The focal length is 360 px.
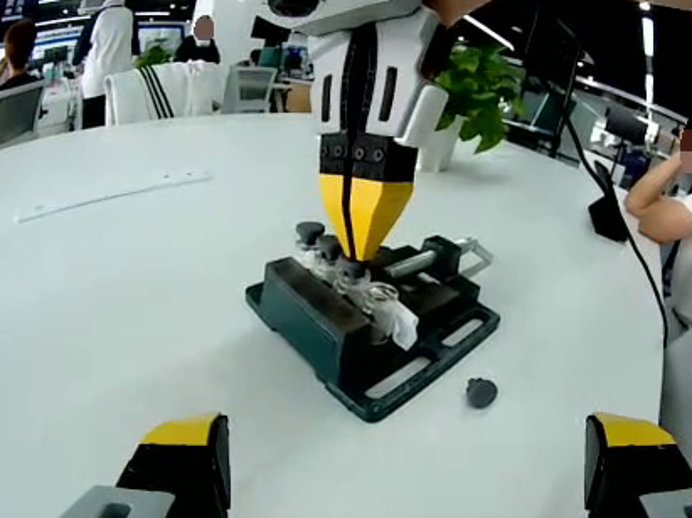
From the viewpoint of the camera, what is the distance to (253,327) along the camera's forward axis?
231 millimetres

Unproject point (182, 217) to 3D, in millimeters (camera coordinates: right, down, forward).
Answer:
(-181, -45, 361)

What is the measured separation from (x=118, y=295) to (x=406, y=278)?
22.3 cm

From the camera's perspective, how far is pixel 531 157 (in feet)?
4.40

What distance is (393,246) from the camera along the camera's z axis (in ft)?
1.20

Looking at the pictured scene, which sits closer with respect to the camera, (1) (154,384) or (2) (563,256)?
(1) (154,384)

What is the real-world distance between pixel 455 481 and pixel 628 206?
1037mm

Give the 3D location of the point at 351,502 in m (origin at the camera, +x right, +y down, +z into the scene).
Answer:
(-0.002, 0.108, 0.132)

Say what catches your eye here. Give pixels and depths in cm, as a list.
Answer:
- white strip [113, 192]: 40.0 cm
- dark green vise [431, 354]: 22.2 cm

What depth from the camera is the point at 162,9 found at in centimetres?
444.9

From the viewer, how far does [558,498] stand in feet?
0.42

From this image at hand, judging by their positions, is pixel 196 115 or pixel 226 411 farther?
pixel 196 115

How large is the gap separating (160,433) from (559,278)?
406 millimetres

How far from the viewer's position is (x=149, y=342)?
0.655 feet

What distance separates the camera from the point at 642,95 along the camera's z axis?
3.84 m

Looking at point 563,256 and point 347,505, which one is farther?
point 563,256

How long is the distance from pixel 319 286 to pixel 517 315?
184 mm

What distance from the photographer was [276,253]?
0.32 m
